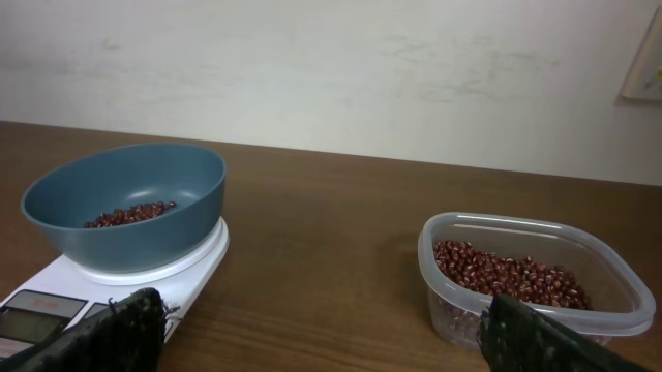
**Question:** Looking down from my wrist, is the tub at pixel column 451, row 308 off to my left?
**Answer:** No

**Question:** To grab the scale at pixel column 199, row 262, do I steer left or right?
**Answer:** Left

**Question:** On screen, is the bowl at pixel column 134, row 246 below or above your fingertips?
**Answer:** Above

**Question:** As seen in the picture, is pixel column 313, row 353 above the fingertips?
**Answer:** No

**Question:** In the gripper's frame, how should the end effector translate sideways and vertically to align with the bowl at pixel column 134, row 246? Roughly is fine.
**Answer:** Left: 6 inches; down: 3 inches

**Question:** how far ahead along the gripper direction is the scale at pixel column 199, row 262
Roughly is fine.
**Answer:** 8 inches

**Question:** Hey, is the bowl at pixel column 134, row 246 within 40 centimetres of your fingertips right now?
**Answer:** Yes

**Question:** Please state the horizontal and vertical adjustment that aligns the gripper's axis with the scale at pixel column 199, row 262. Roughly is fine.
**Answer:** Left: 5 inches; down: 5 inches

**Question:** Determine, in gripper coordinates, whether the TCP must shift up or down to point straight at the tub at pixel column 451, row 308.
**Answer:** Down

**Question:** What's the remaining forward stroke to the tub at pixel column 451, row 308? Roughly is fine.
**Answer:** 5 inches

